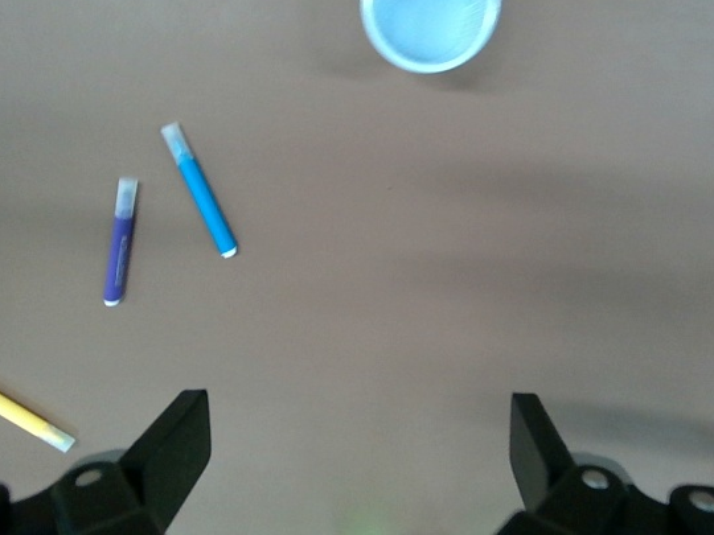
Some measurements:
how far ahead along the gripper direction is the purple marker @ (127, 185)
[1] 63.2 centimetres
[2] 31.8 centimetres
2
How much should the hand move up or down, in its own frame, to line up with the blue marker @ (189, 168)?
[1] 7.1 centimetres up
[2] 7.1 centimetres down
1
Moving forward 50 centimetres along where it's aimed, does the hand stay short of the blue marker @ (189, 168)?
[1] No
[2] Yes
1
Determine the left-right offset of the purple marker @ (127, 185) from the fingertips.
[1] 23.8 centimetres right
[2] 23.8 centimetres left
2
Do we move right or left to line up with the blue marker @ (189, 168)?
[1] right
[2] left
2
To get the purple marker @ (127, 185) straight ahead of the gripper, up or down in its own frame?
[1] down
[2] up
2
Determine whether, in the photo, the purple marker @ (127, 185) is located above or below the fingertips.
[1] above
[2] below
1
